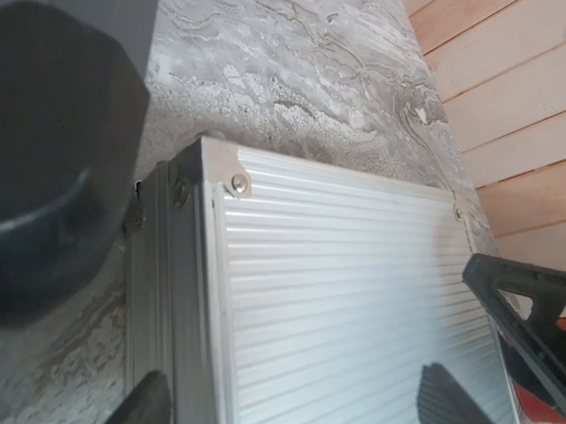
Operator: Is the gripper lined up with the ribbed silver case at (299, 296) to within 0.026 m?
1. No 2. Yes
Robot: 2
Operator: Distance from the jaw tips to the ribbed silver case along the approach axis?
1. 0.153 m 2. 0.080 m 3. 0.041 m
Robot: 3
